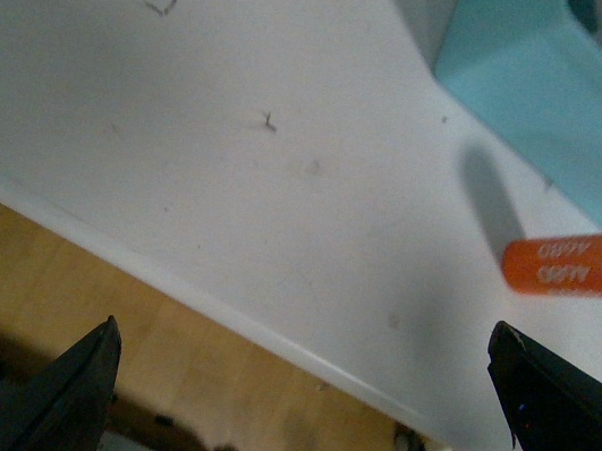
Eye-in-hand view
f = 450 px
I need the approach-axis distance from the fingertips to the cylinder located at x=564, y=266. Measure in mm.
182 mm
need to line the fingers up with the cylinder located at x=564, y=266, which way, left or right?
Right
